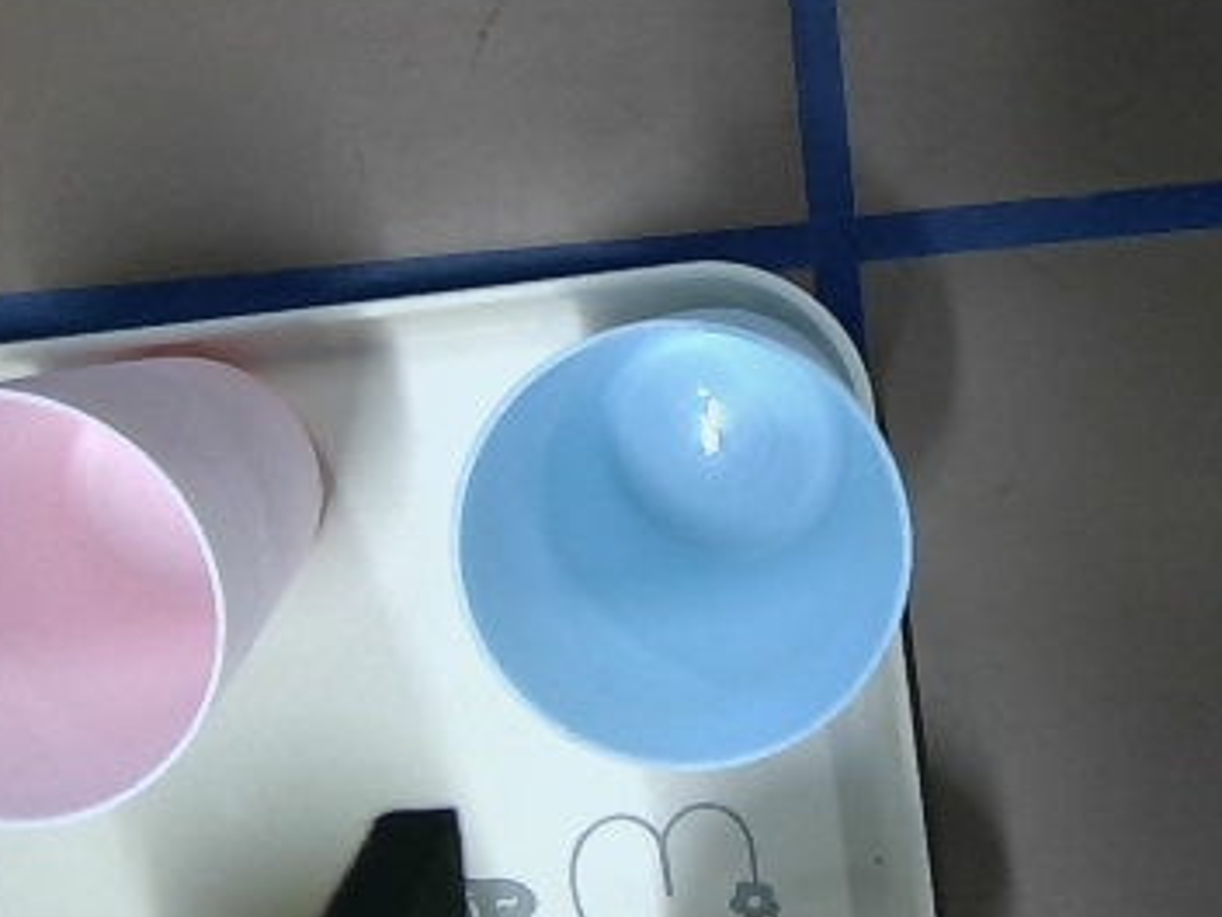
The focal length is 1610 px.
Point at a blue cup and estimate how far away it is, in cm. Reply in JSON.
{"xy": [685, 533], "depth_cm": 32.9}
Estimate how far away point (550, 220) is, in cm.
33.1
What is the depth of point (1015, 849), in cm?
34.8
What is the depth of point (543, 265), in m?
0.33
